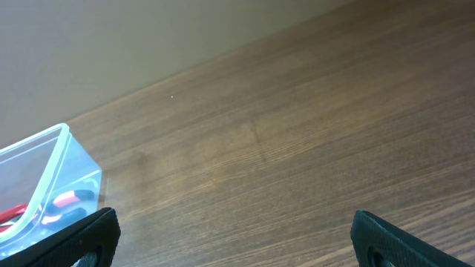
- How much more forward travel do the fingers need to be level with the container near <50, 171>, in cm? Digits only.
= 15.4
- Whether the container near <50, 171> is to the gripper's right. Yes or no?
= no
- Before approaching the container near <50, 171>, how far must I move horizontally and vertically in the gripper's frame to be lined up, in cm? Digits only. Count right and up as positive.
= -21.1, -8.1
